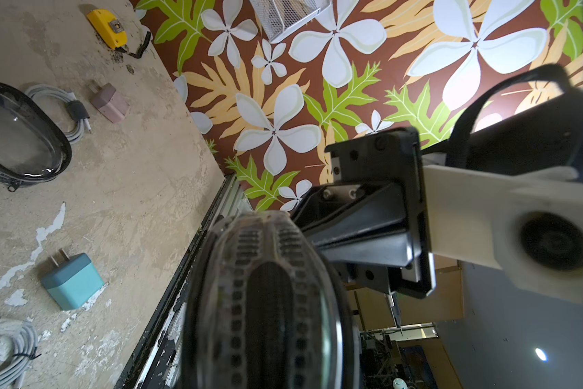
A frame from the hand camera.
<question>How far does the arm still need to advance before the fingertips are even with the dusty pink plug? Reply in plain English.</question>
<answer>Still 0.332 m.</answer>
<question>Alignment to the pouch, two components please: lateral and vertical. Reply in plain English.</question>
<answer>Jog 0.289 m to the left and 0.027 m up.</answer>
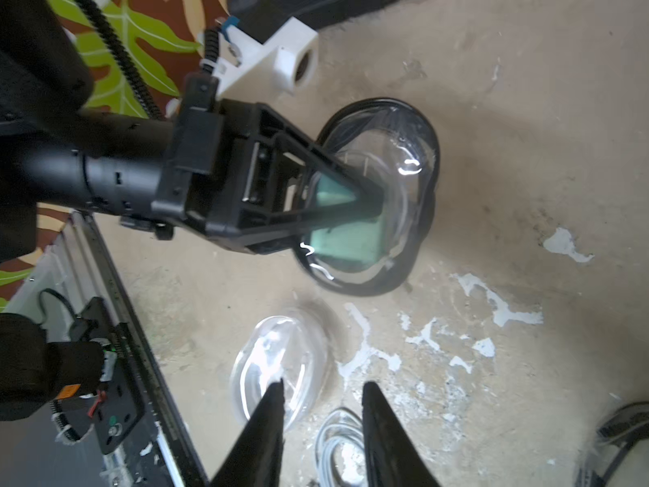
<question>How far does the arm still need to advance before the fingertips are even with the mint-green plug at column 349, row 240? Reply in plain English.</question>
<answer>Still 0.077 m.</answer>
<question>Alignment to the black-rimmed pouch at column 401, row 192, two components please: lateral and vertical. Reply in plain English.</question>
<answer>Jog 0.045 m to the right and 0.042 m up.</answer>
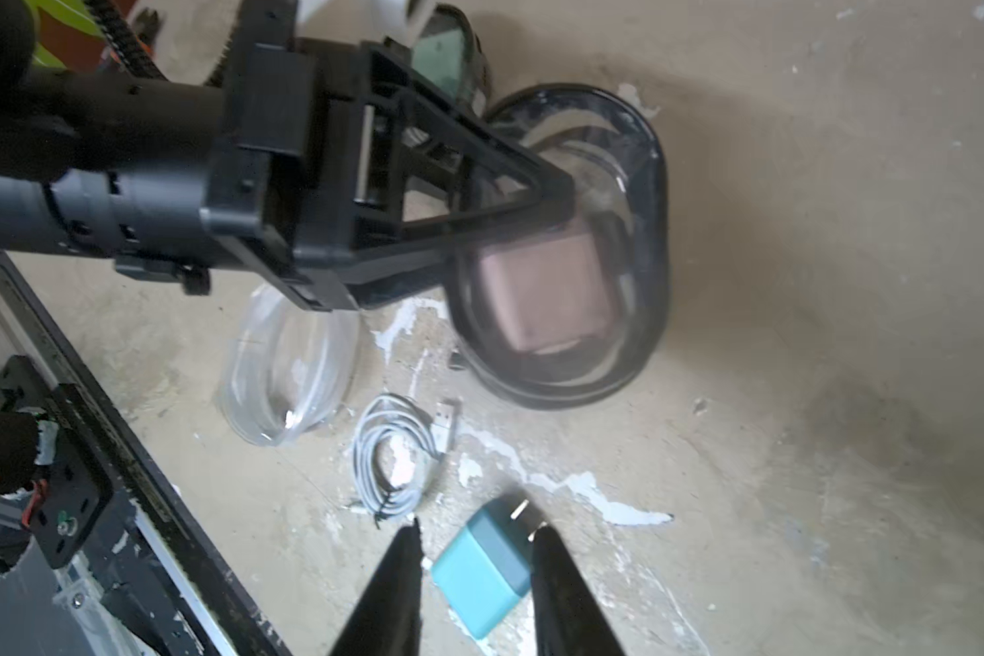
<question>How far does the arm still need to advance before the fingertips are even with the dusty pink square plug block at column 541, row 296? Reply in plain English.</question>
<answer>Still 0.074 m.</answer>
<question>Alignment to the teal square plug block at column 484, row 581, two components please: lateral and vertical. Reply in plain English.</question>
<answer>Jog 0.005 m to the right and 0.124 m down.</answer>
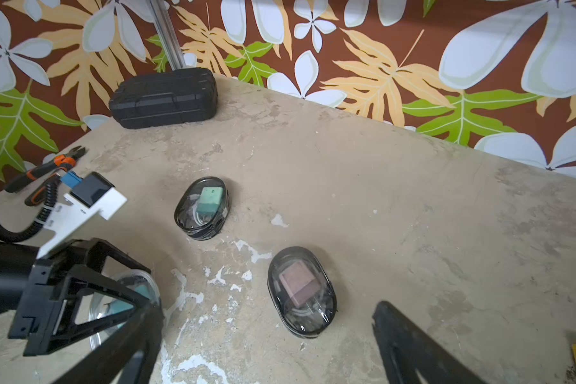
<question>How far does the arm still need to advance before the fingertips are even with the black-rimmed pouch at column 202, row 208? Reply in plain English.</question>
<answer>Still 0.255 m.</answer>
